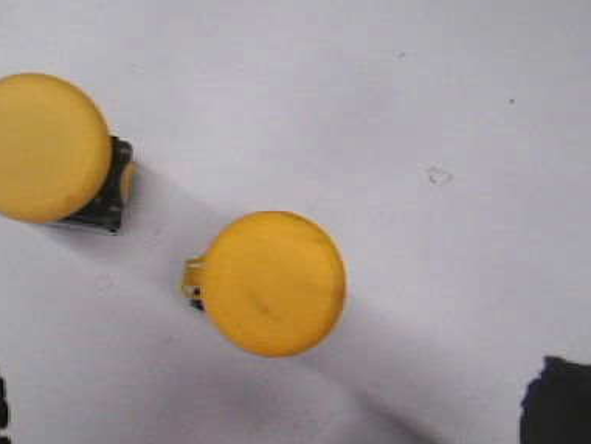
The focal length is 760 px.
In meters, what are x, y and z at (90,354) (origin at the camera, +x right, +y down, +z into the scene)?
(-0.070, 0.045, 0.258)

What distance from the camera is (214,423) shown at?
261 millimetres

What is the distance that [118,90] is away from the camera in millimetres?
270

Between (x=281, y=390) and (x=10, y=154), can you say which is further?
(x=281, y=390)

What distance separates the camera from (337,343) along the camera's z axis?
270mm

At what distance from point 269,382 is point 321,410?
21mm

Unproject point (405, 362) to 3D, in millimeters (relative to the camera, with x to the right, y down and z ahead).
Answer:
(39, 50, 273)

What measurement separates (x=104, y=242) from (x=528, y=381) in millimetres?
159

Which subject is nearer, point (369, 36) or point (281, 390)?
point (281, 390)

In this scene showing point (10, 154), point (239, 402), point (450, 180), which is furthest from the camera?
point (450, 180)

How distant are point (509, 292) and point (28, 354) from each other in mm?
172

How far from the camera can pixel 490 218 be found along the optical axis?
28.3 centimetres

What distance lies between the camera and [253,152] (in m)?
0.274

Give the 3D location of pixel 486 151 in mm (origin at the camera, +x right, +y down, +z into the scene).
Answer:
(71, -26, 286)

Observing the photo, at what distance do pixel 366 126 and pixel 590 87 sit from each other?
8.7cm

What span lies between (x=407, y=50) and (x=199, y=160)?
8.8 centimetres

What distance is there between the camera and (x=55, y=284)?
0.259m

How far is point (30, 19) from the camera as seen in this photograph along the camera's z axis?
26.9cm

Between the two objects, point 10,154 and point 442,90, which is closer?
point 10,154

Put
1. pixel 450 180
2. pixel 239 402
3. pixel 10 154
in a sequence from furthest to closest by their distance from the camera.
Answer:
pixel 450 180 → pixel 239 402 → pixel 10 154

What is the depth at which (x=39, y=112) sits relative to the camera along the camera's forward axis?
0.629ft

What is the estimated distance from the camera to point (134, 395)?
25.8 cm
